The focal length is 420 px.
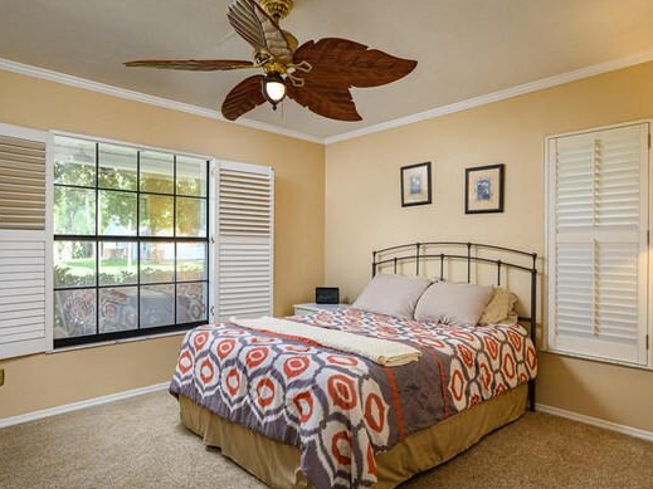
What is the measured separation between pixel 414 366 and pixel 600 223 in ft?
6.16

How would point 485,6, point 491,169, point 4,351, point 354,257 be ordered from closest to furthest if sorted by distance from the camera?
1. point 485,6
2. point 4,351
3. point 491,169
4. point 354,257

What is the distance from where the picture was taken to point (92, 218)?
3420 mm

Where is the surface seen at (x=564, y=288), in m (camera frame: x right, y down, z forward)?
(1.79, 0.33, 3.21)

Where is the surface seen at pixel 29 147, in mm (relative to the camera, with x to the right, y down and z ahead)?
(-2127, -694, 2974)

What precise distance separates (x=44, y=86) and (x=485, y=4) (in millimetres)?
3071

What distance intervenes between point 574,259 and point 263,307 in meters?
2.77

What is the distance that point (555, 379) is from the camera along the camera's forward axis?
325cm

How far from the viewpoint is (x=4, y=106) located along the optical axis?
2.95 meters

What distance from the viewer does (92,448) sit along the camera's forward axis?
258 cm

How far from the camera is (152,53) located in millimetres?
2876

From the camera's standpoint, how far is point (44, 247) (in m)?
3.02

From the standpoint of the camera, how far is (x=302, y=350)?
227 cm

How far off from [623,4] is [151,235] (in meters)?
3.65

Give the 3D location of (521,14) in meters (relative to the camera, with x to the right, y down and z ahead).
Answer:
(1.08, -1.28, 2.38)

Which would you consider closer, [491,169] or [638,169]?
[638,169]

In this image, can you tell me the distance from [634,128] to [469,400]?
7.07ft

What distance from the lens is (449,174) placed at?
391 cm

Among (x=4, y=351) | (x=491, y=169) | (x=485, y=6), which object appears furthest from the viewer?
(x=491, y=169)

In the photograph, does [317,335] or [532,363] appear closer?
[317,335]

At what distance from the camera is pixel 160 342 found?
371 centimetres

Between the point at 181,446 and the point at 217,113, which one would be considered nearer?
the point at 181,446

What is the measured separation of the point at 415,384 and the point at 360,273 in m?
2.52
